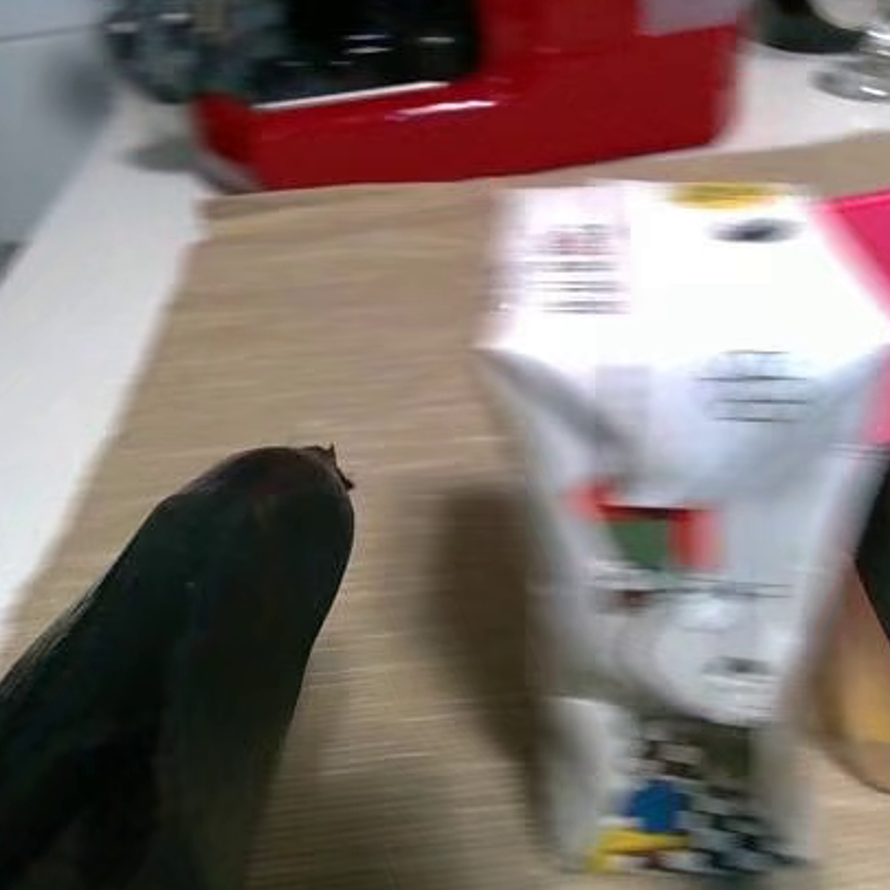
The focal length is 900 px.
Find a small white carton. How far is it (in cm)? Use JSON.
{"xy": [691, 497], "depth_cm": 8.9}
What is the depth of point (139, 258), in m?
0.361
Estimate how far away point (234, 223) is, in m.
0.372
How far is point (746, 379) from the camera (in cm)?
8.5
